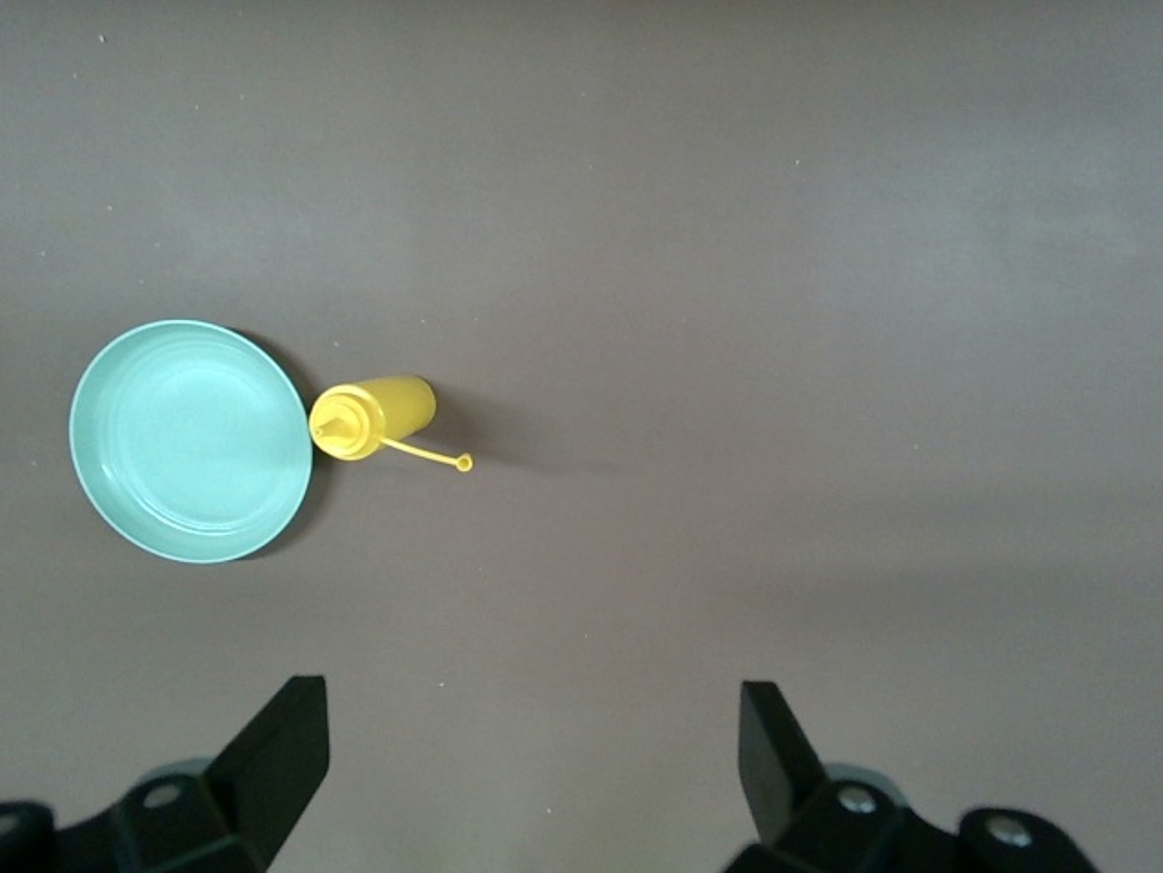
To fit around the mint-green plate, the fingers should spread 0.20 m.
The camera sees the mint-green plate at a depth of 0.58 m.
